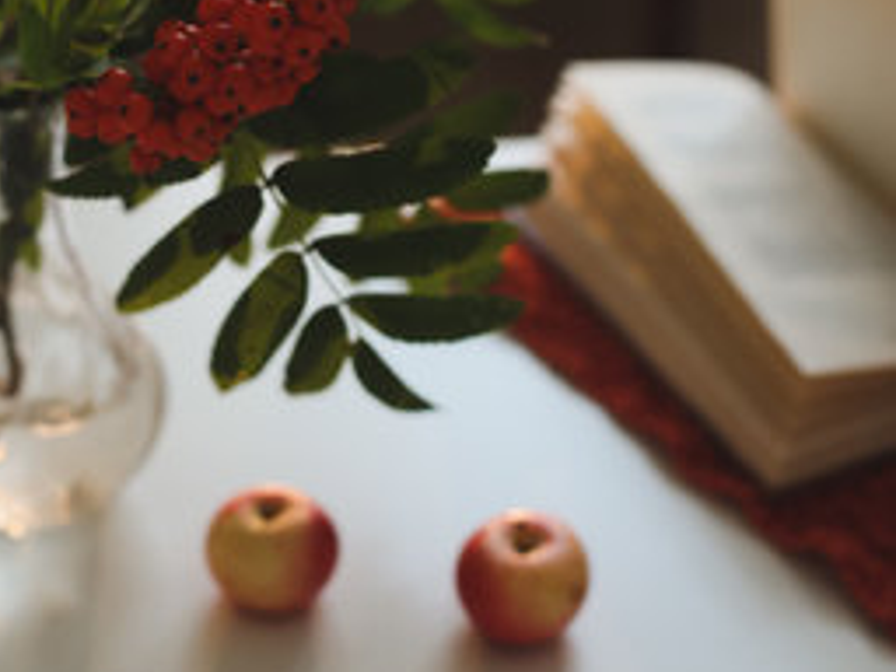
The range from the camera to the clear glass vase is 0.940 m.
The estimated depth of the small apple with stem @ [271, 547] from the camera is 0.916 m.
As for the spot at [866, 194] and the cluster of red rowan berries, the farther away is the spot at [866, 194].
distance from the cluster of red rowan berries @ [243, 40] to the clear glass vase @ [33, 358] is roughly 0.238 m
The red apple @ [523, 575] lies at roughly 0.910 m from the camera.
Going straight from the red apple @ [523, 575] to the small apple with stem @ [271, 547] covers 0.087 m.
